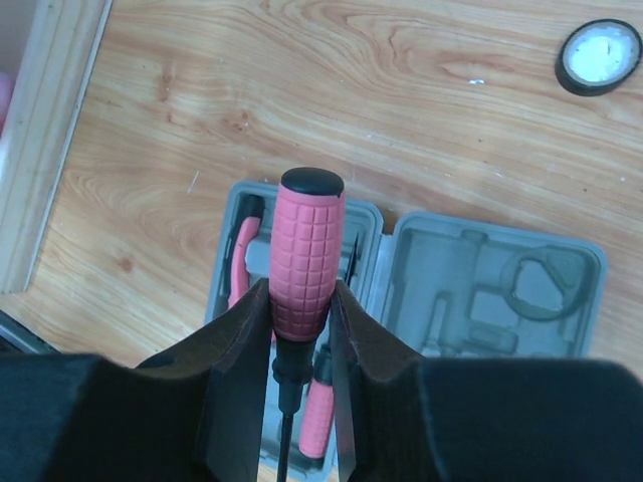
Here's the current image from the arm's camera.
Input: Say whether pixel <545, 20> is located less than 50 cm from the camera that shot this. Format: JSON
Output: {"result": true}
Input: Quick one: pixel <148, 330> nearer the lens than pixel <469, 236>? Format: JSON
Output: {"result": false}
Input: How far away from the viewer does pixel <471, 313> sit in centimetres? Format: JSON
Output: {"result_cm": 24.8}
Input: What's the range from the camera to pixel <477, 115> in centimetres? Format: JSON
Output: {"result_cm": 26.5}
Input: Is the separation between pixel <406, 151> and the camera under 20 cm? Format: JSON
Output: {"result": false}
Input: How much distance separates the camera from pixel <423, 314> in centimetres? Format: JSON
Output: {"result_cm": 26.6}
